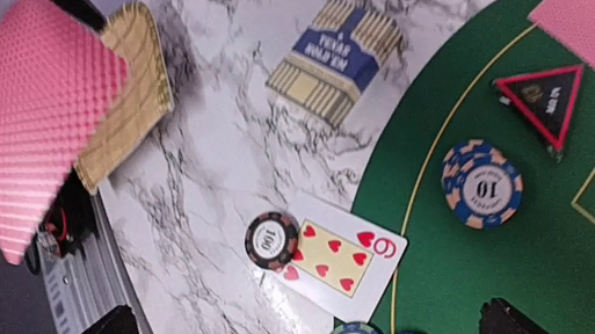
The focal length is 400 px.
gripper left or right of the dark triangular marker at x=544, y=95?

left

Is the straight-line distance from the robot's fingertips to the red-backed card at x=588, y=20 at most 10 centimetres? Return a boolean.

False

Toward the dark triangular marker at x=544, y=95 in the image: is the red-backed card at x=588, y=20 moved up or down?

down

